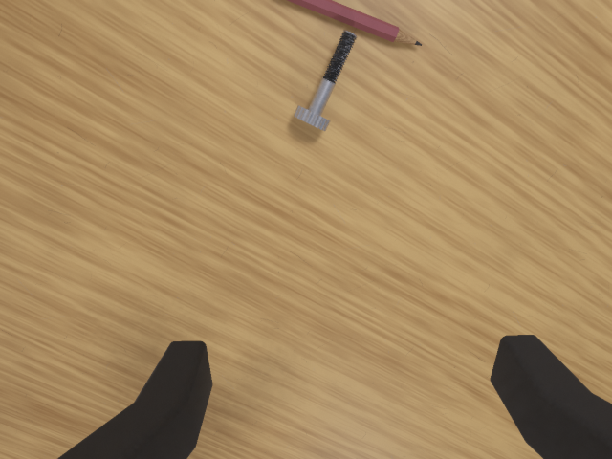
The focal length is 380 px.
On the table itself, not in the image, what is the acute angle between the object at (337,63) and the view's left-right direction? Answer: about 65 degrees
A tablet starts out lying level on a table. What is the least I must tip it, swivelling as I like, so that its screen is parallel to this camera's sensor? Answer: about 18 degrees
